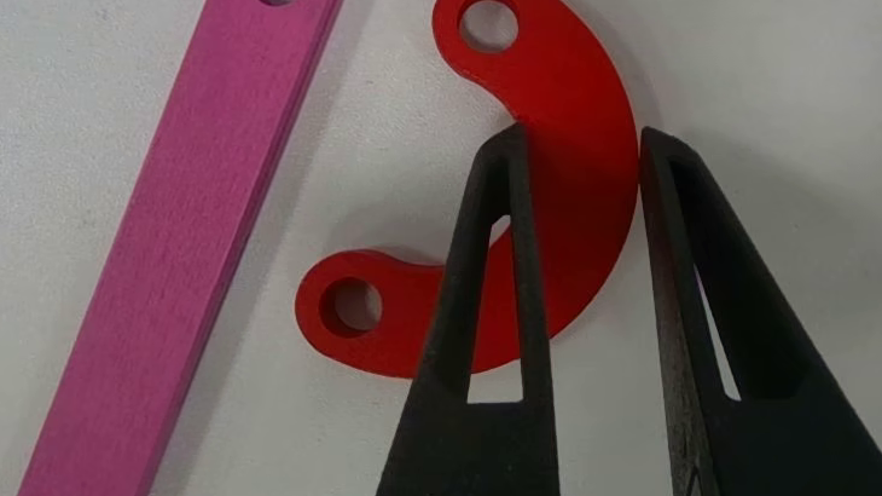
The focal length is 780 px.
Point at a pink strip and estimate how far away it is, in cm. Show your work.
Location: (234, 98)
Opposite edges: (108, 260), (220, 304)
Size in pixels = √((220 - 108)² + (304 - 260)²) = 120 px
True size ≈ 1.9 cm
Depth = focal length · true size / size in pixels = 780 · 1.9 / 120 = 12.3 cm
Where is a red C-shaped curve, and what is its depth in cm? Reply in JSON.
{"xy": [552, 80], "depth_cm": 12.4}
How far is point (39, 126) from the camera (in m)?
0.128
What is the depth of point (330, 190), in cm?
13.0
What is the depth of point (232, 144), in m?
0.123
